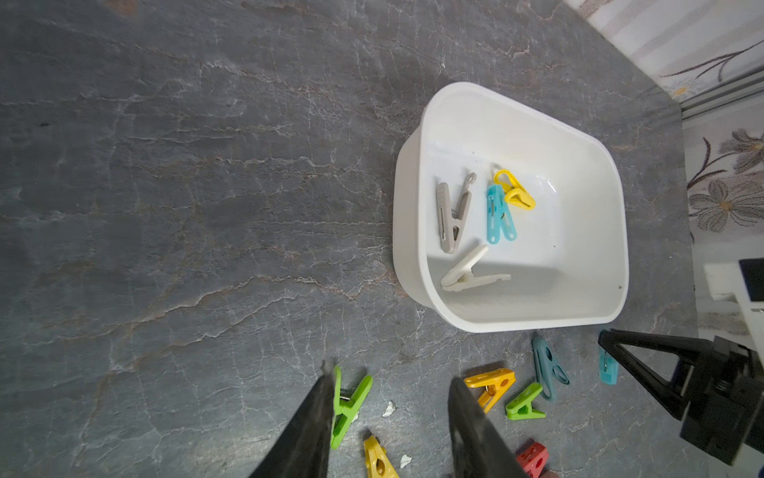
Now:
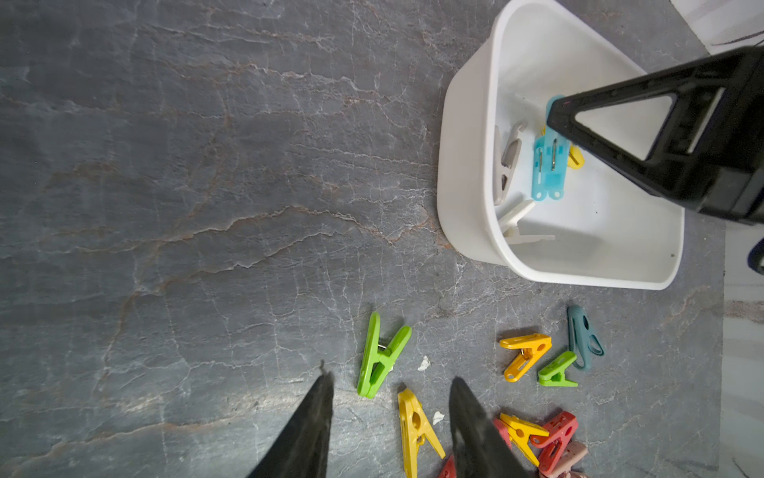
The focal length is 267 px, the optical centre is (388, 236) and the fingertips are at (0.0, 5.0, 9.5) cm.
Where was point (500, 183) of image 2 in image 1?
[452, 234]
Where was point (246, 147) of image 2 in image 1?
[212, 230]
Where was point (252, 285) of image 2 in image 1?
[220, 353]
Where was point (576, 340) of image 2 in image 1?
[541, 371]
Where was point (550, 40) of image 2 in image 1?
[481, 112]
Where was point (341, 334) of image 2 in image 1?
[305, 389]
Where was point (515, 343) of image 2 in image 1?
[479, 381]
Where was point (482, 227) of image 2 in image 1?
[423, 288]
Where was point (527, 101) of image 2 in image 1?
[476, 155]
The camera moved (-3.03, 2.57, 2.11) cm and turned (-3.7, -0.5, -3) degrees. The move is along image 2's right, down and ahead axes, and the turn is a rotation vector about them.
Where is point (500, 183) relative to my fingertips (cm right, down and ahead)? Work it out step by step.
In image 1: (452, 234)
Lens distortion: small
With the camera's turn undone = (452, 234) rotated by (3.7, 0.5, 3) degrees = (455, 220)
Parallax in x = 455 − 500 = -45 px
Pixels from centre = 455 − 388 = 67 px
Depth = (focal length × move right − pixels from centre × move ahead) / parallax = (267 × (-3.03) − 67 × 2.11) / (-45) = (-809.01 − 141.37) / (-45) = -950.38 / (-45) = 21.1 cm
Right of the camera ≈ 8.9 cm
Down from the camera ≈ -3.9 cm
From the fingertips = (right, down, depth) − fingertips = (8.9, -3.9, 21.1) − (0.0, 5.0, 9.5) = (8.9, -8.9, 11.6) cm
Between the fingers? no
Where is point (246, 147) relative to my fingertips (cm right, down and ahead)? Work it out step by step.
In image 1: (212, 230)
Lens distortion: small, but non-square pixels can throw off triangulation
Estimated depth ≈ 14.8 cm
Right of the camera ≈ -7.9 cm
Down from the camera ≈ -4.6 cm
From the fingertips = (right, down, depth) − fingertips = (-7.9, -4.6, 14.8) − (0.0, 5.0, 9.5) = (-7.9, -9.6, 5.3) cm
Between the fingers? no
